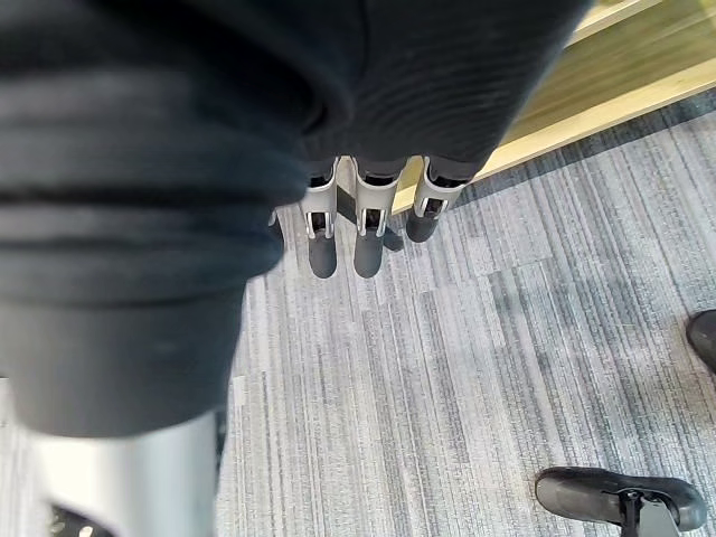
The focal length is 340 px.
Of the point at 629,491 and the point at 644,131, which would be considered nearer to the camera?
the point at 629,491

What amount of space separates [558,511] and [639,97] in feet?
1.805

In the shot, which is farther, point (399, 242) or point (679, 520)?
point (399, 242)

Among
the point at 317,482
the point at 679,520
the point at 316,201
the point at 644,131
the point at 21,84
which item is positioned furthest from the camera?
the point at 317,482

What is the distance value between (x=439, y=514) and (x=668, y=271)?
0.489m

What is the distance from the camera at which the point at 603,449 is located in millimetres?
451

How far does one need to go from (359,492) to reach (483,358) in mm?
330

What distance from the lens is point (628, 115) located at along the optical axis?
1.383ft

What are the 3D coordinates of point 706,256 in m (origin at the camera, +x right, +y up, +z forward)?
(0.468, 0.034, 0.429)

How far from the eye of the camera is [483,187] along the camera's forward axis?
592mm

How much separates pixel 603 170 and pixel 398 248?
340 millimetres

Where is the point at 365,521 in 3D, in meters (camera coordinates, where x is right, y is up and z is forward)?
(0.030, -0.422, 0.591)

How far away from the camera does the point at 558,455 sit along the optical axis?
18.67 inches

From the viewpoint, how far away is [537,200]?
545mm

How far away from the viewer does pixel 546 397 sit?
1.617 feet

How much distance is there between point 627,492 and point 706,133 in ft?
1.599

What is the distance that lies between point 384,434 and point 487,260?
1.168ft

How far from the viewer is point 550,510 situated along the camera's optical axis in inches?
18.21

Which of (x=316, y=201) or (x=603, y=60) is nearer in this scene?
(x=316, y=201)

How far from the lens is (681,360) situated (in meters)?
0.426

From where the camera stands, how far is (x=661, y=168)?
1.536 feet

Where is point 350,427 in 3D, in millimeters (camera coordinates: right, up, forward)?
(4, -276, 637)

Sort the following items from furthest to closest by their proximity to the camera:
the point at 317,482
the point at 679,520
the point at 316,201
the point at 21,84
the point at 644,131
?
1. the point at 317,482
2. the point at 644,131
3. the point at 679,520
4. the point at 316,201
5. the point at 21,84
